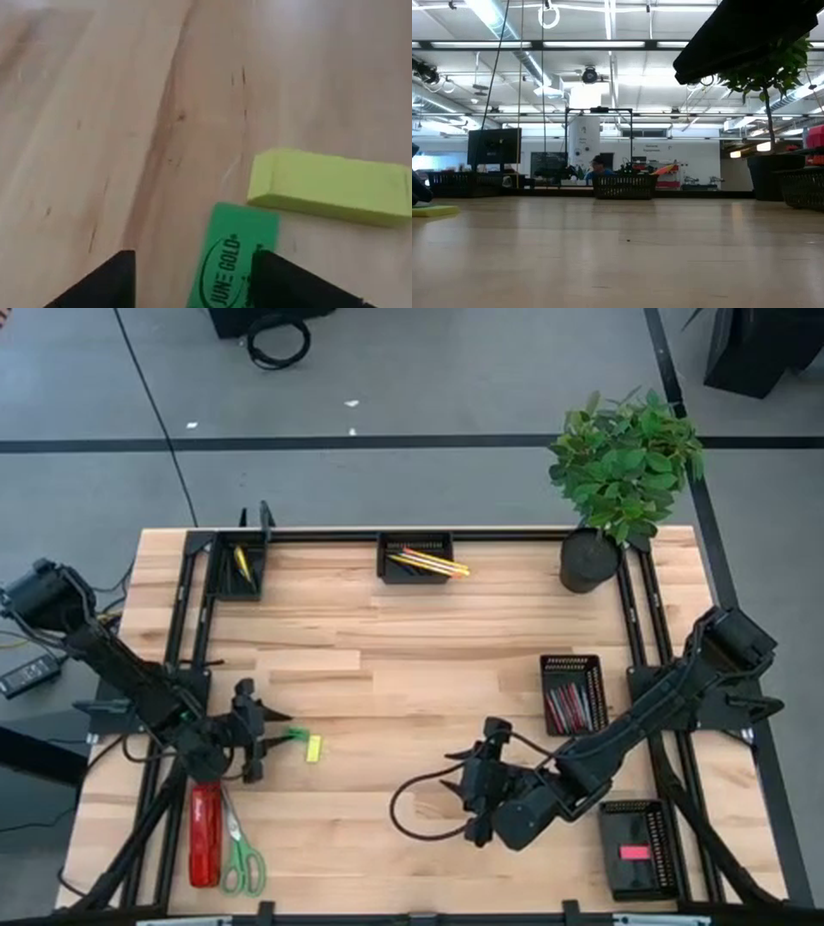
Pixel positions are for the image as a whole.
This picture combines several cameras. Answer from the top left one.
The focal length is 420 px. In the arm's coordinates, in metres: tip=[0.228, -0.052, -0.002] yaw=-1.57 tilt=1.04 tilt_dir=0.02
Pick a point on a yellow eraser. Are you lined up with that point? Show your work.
Yellow eraser: at (334, 185)
Spot straight below the gripper: (199, 285)
Error right in the image ~ 0.045 m
Error up in the image ~ 0.032 m
Image right, in the arm's axes = (cos(yaw), sin(yaw)) = (cos(-1.57), sin(-1.57)) = (0.001, -1.000)
Image up, in the arm's axes = (-sin(yaw), cos(yaw)) = (1.000, 0.001)
Move = error right * image right + error up * image up = 0.045 * (0.001, -1.000) + 0.032 * (1.000, 0.001) = (0.032, -0.045) m
Target = tip + move = (0.228, -0.052) + (0.032, -0.045) = (0.260, -0.097) m
Length of the move = sqrt(0.032**2 + (-0.045)**2) = 0.055 m
Lined up (within 0.02 m)? 0.055 >= 0.02, so no
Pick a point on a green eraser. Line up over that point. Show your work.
Green eraser: at (229, 280)
Spot straight below the gripper: (199, 285)
Error right in the image ~ 0.009 m
Error up in the image ~ 0.001 m
Image right, in the arm's axes = (cos(yaw), sin(yaw)) = (cos(-1.57), sin(-1.57)) = (0.001, -1.000)
Image up, in the arm's axes = (-sin(yaw), cos(yaw)) = (1.000, 0.001)
Move = error right * image right + error up * image up = 0.009 * (0.001, -1.000) + 0.001 * (1.000, 0.001) = (0.001, -0.009) m
Target = tip + move = (0.228, -0.052) + (0.001, -0.009) = (0.229, -0.061) m
Length of the move = sqrt(0.001**2 + (-0.009)**2) = 0.009 m
Lined up to begin with (within 0.02 m)? 0.009 < 0.02, so yes
